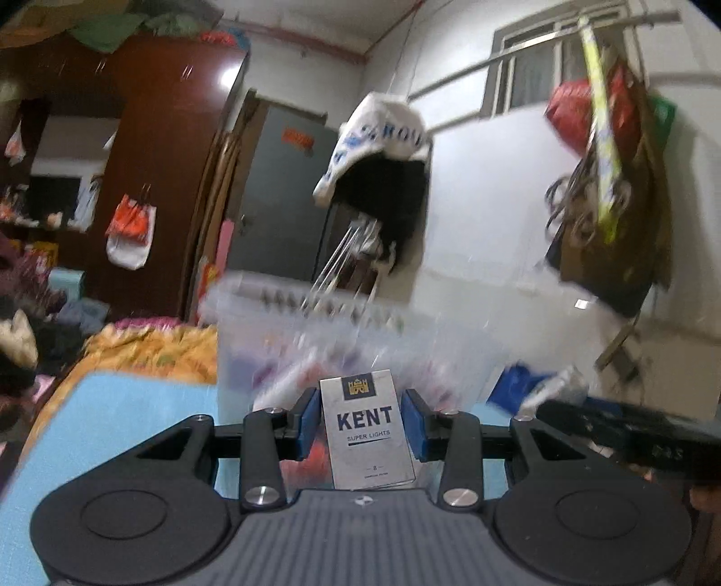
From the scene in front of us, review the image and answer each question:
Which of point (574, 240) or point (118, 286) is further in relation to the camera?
point (118, 286)

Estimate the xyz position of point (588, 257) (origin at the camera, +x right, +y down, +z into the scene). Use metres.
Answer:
(0.431, -0.119, 0.521)

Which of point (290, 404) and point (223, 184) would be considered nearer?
point (290, 404)

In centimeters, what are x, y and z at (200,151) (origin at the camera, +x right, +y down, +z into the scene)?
(-111.3, -117.5, 193.9)

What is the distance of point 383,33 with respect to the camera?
6.756ft

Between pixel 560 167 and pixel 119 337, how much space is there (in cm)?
153.7

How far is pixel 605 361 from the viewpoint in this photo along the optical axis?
2.020 feet

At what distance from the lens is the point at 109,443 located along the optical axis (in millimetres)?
201

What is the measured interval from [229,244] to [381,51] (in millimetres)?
2179

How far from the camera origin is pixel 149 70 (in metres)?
1.560

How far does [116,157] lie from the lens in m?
1.692

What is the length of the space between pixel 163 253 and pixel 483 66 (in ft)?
7.179

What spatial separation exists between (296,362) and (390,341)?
71mm

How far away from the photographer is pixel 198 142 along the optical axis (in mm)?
1912

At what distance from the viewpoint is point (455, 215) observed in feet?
4.156

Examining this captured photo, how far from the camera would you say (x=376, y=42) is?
2202mm

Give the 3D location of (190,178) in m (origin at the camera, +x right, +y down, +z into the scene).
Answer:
(-1.171, -0.984, 1.969)

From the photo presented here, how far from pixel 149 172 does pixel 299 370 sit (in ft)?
7.783

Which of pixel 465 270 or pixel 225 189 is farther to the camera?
pixel 225 189

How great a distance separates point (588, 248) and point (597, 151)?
22.0 cm

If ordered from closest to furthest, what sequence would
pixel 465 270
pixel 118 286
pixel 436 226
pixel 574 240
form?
pixel 574 240, pixel 465 270, pixel 436 226, pixel 118 286

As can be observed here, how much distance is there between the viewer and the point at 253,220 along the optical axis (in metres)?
2.516

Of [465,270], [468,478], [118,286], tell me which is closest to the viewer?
[468,478]
